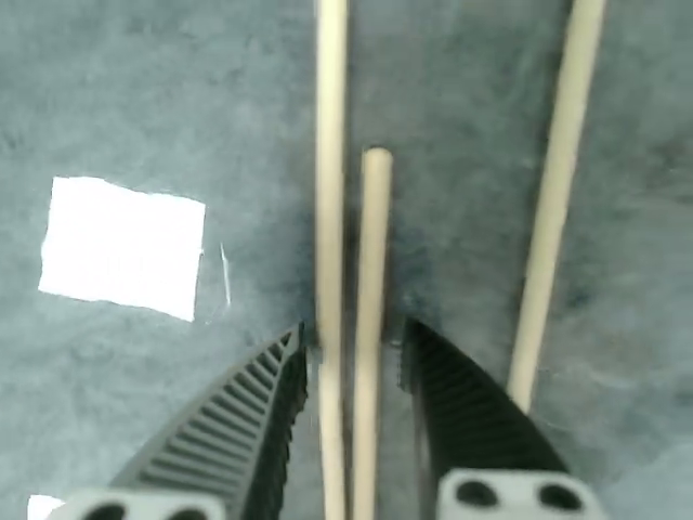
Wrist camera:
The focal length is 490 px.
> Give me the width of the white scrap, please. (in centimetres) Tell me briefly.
Best guess: 3.3 centimeters.
